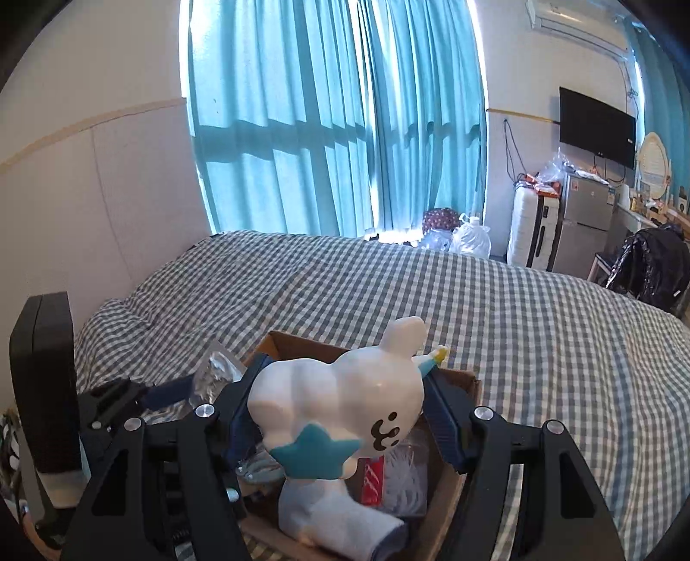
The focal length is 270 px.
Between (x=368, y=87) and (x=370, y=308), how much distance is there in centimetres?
202.2

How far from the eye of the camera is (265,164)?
103.3 centimetres

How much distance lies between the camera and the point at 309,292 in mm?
484

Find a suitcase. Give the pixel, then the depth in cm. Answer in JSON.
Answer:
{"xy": [531, 225], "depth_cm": 131.1}

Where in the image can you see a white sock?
[328, 522]

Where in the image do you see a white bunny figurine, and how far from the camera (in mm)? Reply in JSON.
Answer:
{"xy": [345, 410], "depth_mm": 85}

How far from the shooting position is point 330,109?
1.317 meters

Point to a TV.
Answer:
(597,125)

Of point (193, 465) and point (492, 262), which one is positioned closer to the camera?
point (193, 465)

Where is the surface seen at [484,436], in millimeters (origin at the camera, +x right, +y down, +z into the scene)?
(42, 44, 63)

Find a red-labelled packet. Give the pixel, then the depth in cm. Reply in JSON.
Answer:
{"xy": [373, 475], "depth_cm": 18.5}

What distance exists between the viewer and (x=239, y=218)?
39.88 inches

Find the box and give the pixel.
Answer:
(468,384)

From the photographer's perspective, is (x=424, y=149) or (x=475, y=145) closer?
(x=475, y=145)

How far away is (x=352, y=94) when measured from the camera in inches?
59.51

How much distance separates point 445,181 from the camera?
1.956m

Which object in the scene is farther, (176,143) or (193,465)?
(176,143)

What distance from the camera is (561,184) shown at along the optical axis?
1.176m

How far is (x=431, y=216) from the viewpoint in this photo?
1.993 meters

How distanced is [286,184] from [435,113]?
54.93 inches

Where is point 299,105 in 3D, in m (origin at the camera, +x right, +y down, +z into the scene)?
(-0.225, -0.933, 1.097)

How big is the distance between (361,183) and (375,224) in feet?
1.534

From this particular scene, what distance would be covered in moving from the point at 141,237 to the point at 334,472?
2.552 ft
